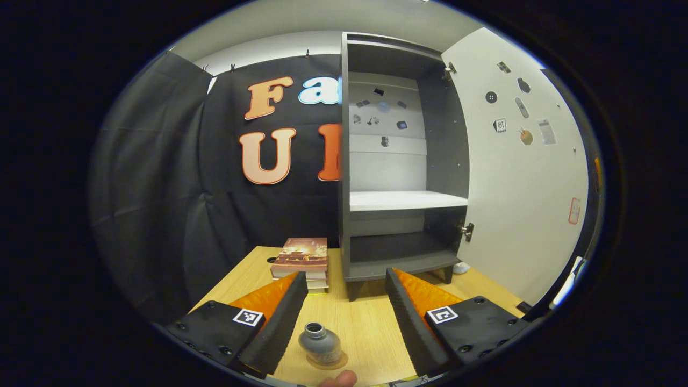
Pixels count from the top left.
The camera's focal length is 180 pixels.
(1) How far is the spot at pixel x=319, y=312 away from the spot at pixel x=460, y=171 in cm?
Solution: 62.8 cm
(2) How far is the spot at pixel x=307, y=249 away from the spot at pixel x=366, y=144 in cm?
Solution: 49.1 cm
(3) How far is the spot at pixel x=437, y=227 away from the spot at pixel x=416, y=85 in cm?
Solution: 74.3 cm
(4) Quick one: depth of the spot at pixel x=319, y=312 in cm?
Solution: Close to 37.8 cm.
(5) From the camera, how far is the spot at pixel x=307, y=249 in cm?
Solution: 56.0 cm.
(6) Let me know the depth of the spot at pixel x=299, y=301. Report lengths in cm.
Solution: 11.1 cm or so.
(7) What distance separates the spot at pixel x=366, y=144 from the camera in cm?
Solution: The camera is 63.1 cm from the spot at pixel x=366, y=144.
